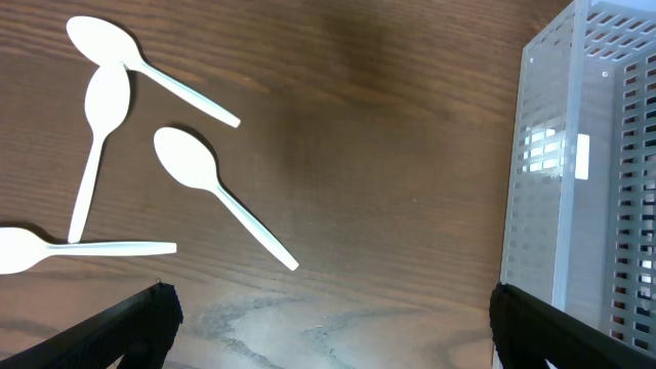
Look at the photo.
- my fingertips and the white plastic utensil seen at (26, 249): how far apart, in mm? Just the number.
= 315
- Is the white spoon seen at (186, 157) on the left or right of the gripper as seen in the photo?
= left
- What's the forward offset of the white spoon seen at (186, 157) from the fingertips along the tool axis, in mm? Just the number.
= 205
